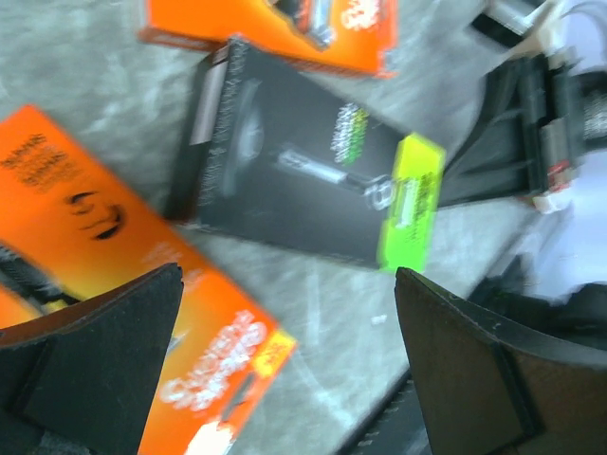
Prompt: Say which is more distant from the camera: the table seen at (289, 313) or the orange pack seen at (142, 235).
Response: The table

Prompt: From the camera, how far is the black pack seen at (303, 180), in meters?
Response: 0.210 m

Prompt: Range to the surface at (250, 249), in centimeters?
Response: 25.3 cm

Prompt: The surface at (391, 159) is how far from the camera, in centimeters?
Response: 25.7 cm

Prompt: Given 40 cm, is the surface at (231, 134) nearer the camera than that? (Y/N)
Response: Y

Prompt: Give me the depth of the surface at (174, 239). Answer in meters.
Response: 0.197 m

